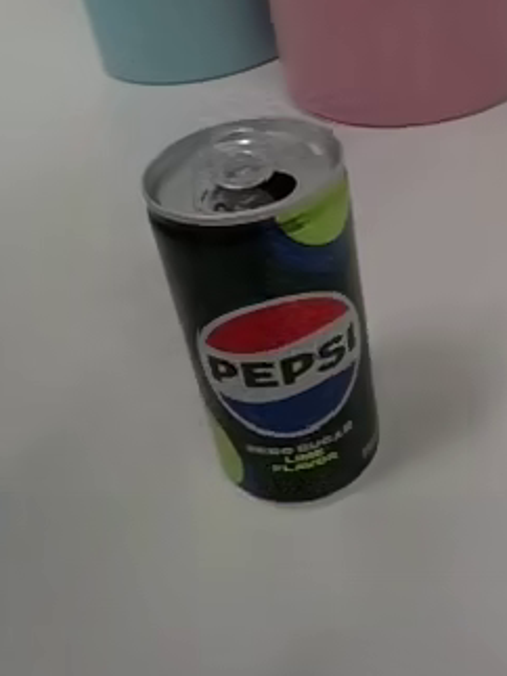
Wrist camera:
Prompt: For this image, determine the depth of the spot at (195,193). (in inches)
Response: 8.1 in

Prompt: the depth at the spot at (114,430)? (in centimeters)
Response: 29.1 cm

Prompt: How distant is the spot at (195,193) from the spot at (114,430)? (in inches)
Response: 4.5 in

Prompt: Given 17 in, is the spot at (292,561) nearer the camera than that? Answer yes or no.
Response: yes

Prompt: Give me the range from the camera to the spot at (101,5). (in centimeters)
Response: 51.0 cm

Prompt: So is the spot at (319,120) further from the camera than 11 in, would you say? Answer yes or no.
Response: yes

